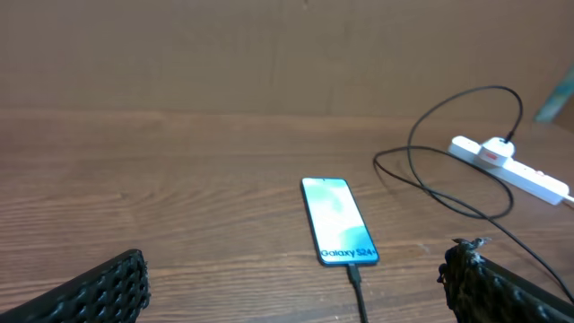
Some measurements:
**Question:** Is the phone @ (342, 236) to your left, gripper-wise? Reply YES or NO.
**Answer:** NO

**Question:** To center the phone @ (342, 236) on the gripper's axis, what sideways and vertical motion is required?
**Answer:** Move 7.0 centimeters to the right and 17.8 centimeters down.

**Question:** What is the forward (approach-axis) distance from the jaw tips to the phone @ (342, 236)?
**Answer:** The phone @ (342, 236) is 22.4 centimeters ahead.

